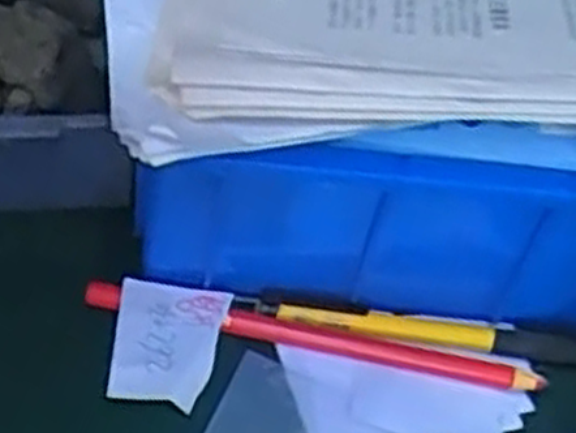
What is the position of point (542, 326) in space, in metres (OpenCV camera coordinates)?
(0.095, 0.042, 0.396)

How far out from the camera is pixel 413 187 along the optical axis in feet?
1.10

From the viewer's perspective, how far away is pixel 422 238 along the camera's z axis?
1.231 feet

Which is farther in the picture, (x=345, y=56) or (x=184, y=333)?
(x=184, y=333)

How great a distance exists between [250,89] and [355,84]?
31 millimetres

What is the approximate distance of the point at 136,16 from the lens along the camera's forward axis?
1.173 feet

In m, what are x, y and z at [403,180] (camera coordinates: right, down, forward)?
(0.036, -0.011, 0.331)

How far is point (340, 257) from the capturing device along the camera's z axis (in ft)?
1.30

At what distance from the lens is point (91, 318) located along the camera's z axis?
1.241ft

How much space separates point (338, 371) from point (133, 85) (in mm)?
128

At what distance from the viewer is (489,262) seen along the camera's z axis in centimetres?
37.8

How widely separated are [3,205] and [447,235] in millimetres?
172

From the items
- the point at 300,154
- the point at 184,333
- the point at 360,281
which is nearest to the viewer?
the point at 300,154

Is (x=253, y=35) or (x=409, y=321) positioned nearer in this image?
(x=253, y=35)

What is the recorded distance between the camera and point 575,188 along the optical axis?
1.118ft

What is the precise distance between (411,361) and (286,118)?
0.12m

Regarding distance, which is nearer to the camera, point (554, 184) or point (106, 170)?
point (554, 184)

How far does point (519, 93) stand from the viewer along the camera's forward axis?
315 millimetres

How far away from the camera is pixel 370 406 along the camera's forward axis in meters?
0.37

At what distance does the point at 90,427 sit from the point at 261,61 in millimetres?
134

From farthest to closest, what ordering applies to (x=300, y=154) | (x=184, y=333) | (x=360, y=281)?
(x=360, y=281)
(x=184, y=333)
(x=300, y=154)

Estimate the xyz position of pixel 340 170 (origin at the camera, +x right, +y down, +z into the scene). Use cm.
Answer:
(1.6, -1.4, 32.9)
